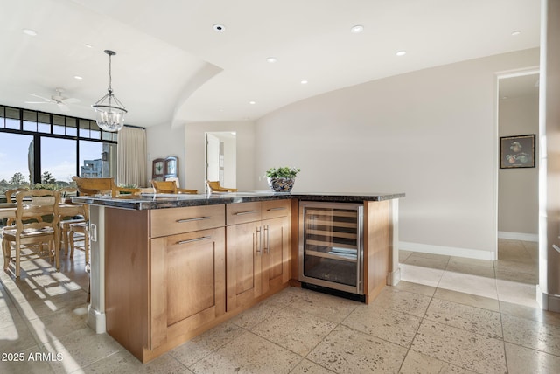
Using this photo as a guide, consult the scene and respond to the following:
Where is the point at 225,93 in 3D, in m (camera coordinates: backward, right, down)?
(-4.72, -1.00, -1.70)

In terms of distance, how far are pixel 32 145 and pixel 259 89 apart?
247 inches

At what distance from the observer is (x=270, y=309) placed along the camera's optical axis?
204cm

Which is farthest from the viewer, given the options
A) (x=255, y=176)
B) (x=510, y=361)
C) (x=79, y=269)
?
(x=255, y=176)

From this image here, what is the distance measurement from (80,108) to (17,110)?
1523 millimetres

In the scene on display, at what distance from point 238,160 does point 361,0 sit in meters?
4.52

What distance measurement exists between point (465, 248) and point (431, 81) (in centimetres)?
252

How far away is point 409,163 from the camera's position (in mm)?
4105

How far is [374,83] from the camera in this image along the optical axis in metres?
4.37

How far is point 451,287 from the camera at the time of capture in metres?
2.56

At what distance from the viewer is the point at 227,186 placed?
27.0 ft

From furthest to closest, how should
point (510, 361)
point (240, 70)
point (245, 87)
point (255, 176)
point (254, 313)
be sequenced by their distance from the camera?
point (255, 176) → point (245, 87) → point (240, 70) → point (254, 313) → point (510, 361)

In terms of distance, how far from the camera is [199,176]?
282 inches

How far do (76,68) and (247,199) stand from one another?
14.2 ft

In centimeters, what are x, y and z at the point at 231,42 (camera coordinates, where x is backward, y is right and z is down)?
(-306, -58, -172)

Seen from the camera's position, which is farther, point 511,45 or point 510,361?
point 511,45

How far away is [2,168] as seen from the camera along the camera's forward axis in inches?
240

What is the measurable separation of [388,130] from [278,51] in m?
2.21

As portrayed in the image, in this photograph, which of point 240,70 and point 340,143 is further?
point 340,143

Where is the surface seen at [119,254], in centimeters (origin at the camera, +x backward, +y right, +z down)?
(-155, -96, 41)

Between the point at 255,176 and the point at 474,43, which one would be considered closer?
the point at 474,43

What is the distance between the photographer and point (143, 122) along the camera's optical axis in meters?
7.85

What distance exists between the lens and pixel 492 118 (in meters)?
3.50
